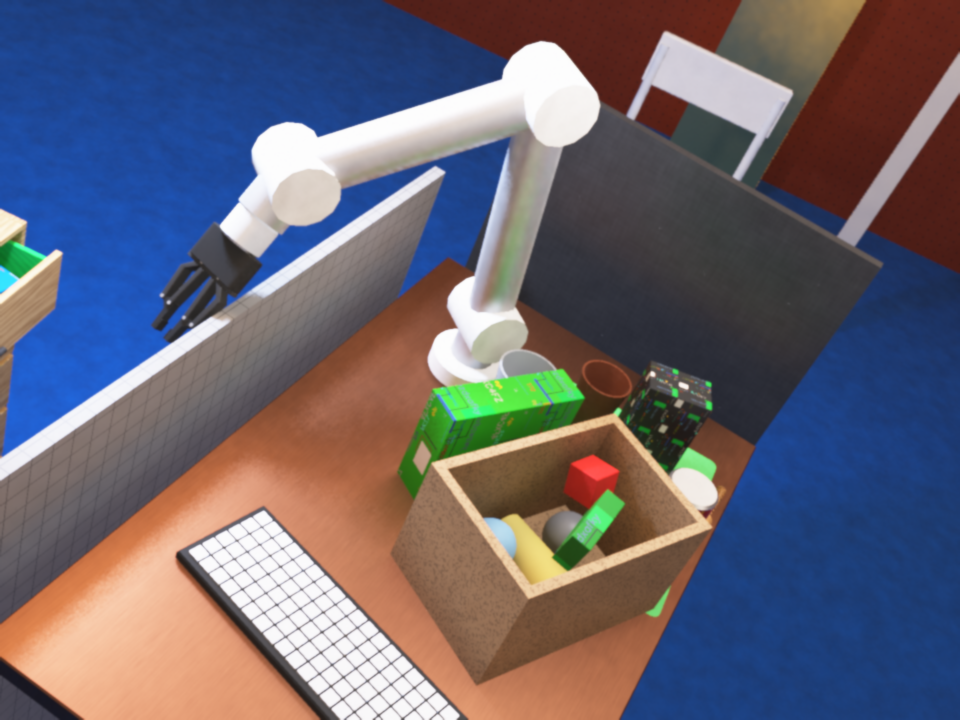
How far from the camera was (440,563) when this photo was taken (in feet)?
4.34

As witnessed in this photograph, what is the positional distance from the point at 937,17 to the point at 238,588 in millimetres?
3962

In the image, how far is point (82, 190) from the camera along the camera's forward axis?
10.670ft

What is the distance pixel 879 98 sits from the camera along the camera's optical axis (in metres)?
4.53

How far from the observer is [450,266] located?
1.91m

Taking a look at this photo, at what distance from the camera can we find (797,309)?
1.86 m

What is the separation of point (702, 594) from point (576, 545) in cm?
165.7

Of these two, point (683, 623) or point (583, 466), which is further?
point (683, 623)

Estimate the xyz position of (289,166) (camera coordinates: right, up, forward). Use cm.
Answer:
(-23.1, 23.4, 137.0)

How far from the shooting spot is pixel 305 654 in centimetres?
124.0

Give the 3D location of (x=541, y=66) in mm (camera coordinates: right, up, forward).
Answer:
(74, 354, 1367)

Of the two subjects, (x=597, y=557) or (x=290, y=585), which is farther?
(x=597, y=557)

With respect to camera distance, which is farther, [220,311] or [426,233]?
[426,233]

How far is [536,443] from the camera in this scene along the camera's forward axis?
139.0 centimetres

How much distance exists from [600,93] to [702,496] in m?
3.60

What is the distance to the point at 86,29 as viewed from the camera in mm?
3906

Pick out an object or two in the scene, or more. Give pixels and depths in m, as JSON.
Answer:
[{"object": "box", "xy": [667, 412], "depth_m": 1.581}]

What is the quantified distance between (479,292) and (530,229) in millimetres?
134
